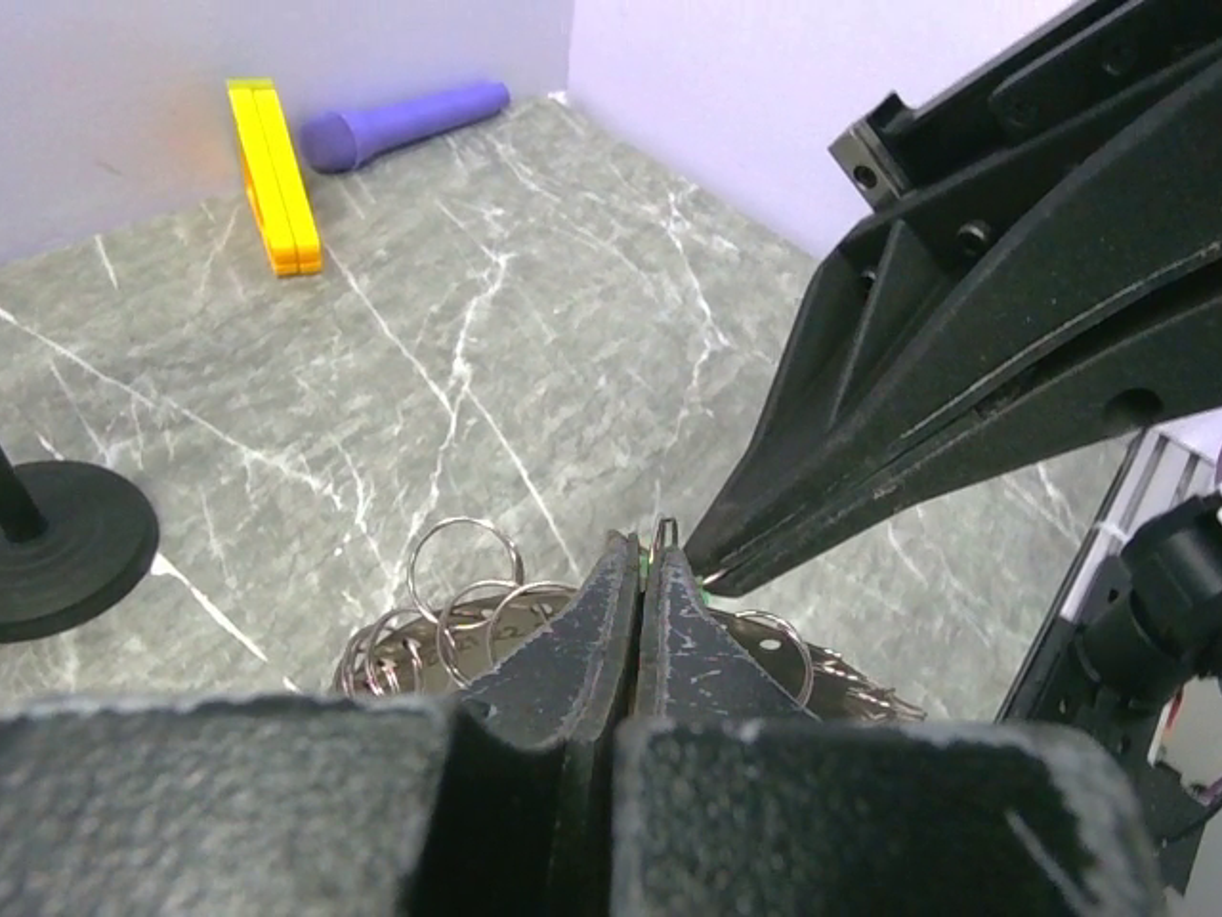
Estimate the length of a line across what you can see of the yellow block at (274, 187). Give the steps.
Real span ≈ 14.4 cm
Opposite edges: (244, 80), (299, 272)
Apparent span = sqrt((299 - 244)^2 + (272 - 80)^2) = 200 px
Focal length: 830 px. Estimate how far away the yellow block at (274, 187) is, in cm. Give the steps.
Depth = focal length * real span / apparent span = 830 * 14.4 / 200 = 59.8 cm
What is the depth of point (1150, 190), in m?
0.111
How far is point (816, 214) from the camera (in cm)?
82.7
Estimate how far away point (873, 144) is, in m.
0.173
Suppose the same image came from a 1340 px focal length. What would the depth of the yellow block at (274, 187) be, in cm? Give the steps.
Depth = focal length * real span / apparent span = 1340 * 14.4 / 200 = 96.5 cm
